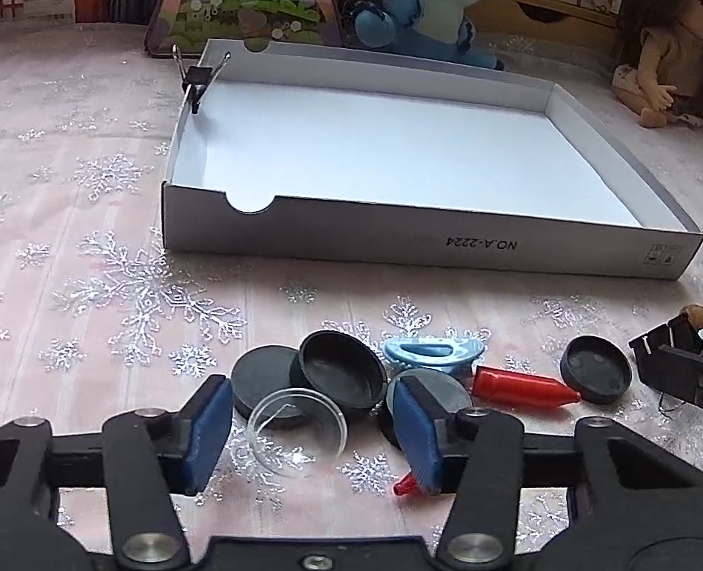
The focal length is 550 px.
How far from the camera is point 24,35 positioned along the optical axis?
43.6 cm

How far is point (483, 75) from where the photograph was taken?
17.32 inches

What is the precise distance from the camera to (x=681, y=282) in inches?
11.99

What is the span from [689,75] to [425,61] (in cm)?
39.0

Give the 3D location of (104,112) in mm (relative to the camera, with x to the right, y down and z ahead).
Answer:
(-168, -117, 337)

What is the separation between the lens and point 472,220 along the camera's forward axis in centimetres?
25.0

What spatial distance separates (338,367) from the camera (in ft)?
0.644

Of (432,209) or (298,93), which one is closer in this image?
(432,209)

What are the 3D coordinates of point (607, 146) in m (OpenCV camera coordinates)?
(0.198, -0.104, 0.383)

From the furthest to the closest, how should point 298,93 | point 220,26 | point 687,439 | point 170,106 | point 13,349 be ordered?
1. point 220,26
2. point 298,93
3. point 170,106
4. point 687,439
5. point 13,349

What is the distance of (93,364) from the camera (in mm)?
189

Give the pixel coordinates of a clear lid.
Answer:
[296,429]

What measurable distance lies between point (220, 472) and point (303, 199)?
0.386 ft

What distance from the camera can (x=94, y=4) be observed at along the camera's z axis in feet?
1.563

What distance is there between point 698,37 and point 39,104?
69.8 cm

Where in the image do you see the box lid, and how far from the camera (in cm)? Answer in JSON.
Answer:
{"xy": [417, 240], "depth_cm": 25.4}

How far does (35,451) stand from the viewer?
0.079m

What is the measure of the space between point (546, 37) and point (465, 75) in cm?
25.8

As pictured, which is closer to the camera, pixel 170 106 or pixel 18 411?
pixel 18 411
